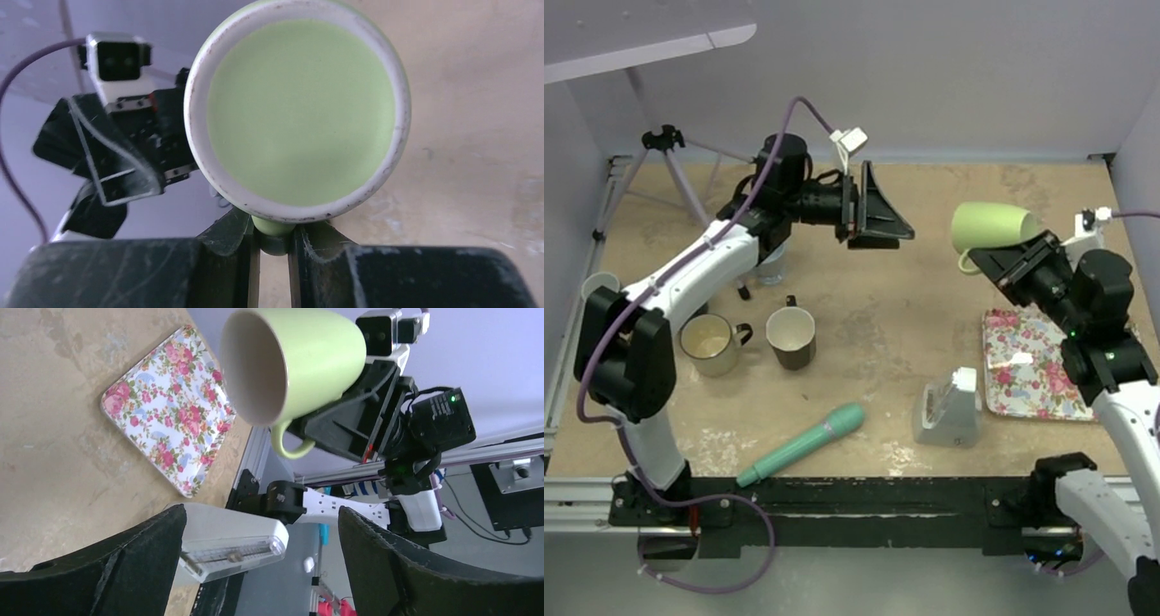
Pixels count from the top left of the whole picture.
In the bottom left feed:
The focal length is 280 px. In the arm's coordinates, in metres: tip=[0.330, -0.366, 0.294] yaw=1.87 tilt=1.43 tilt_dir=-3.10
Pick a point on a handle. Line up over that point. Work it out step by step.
Handle: pixel (282, 448)
Going straight down, the gripper lands at: (16, 546)
Error right in the image: about 0.054 m
Error up in the image: about 0.067 m
Image right, in the arm's axes = (cos(yaw), sin(yaw)) = (cos(1.87), sin(1.87)) = (-0.295, 0.956)
Image up, in the arm's axes = (-sin(yaw), cos(yaw)) = (-0.956, -0.295)
Move = error right * image right + error up * image up = 0.054 * (-0.295, 0.956) + 0.067 * (-0.956, -0.295) = (-0.080, 0.032) m
Target = tip + move = (0.330, -0.366) + (-0.080, 0.032) = (0.250, -0.334) m
Distance to move = sqrt((-0.080)^2 + 0.032^2) = 0.086 m
Lined up before moving (within 0.02 m)? 0.086 >= 0.02, so no
